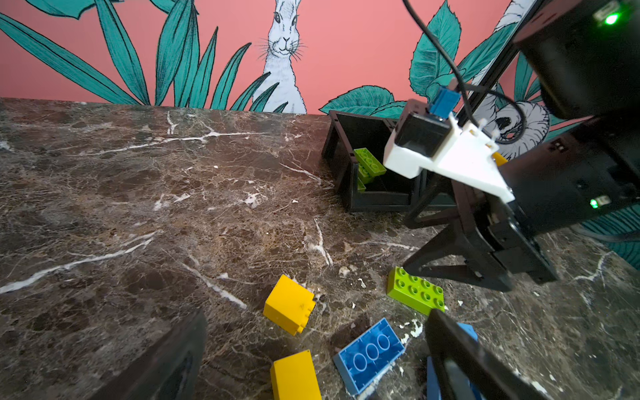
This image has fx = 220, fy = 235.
**Suppose the robot picks up the yellow studded plastic brick at (290, 304), then the green lego at (410, 289). Which way does its hand move between the picks, left or right?**
right

**If the image were wrongly displayed as its mirror image, which way would one look from the green lego at (410, 289) to find the yellow studded plastic brick at (290, 304), right or left?**
right

